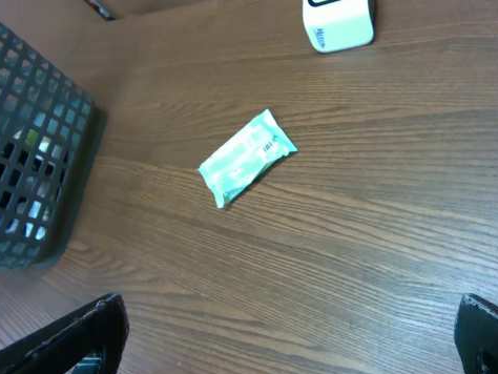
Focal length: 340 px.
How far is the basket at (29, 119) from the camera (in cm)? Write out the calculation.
True span: about 36.9 cm
Edges: (29, 46), (29, 266)
Apparent span = 266 - 46 = 220 px
Depth = focal length * true span / apparent span = 340 * 36.9 / 220 = 57.0 cm
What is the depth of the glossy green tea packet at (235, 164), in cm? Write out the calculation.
True span: about 12.8 cm
Edges: (208, 186), (282, 129)
Apparent span = sqrt((282 - 208)^2 + (186 - 129)^2) = 93 px
Depth = focal length * true span / apparent span = 340 * 12.8 / 93 = 46.8 cm
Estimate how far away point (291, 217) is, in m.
0.416
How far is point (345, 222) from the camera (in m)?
0.383
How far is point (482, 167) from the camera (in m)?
0.340
